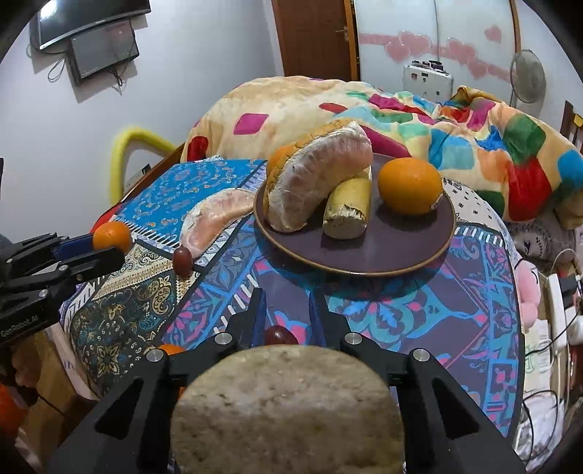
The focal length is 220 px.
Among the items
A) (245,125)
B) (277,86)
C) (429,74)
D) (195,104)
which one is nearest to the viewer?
(245,125)

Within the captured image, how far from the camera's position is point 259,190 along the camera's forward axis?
0.224m

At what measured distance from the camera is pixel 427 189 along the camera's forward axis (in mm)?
158

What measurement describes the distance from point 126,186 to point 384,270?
4.516ft

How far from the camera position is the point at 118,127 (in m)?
0.869

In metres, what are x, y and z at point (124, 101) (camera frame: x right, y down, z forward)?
(-0.898, -0.781, 0.831)

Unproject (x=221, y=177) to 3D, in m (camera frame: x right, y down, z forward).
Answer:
(-0.091, -0.092, 0.304)

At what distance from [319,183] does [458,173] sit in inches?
15.15

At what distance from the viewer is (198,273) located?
18.7 centimetres

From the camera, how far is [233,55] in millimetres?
1477

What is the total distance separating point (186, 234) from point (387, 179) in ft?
0.630

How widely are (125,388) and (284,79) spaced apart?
3.256ft

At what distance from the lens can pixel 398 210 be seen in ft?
0.596

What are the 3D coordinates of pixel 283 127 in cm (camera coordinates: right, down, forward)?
(-0.4, -27.6, 49.3)

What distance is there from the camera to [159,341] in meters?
0.141

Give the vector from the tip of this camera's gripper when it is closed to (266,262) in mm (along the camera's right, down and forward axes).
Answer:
(-16, -20, 55)

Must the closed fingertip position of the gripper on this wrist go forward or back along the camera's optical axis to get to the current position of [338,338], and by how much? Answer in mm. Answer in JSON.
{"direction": "back", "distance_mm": 52}

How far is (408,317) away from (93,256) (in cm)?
21.8

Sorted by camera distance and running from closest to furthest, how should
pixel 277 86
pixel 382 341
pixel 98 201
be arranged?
pixel 382 341 → pixel 277 86 → pixel 98 201

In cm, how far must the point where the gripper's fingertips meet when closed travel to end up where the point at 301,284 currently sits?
3.8

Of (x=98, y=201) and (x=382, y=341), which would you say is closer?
(x=382, y=341)

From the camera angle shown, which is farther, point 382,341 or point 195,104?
point 195,104

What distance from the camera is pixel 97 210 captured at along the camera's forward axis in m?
0.886

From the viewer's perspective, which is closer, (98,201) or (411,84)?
(98,201)

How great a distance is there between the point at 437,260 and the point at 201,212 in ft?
0.741

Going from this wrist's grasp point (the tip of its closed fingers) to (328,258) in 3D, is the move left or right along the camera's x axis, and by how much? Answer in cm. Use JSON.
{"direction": "right", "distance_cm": 3.1}

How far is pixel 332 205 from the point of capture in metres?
0.165
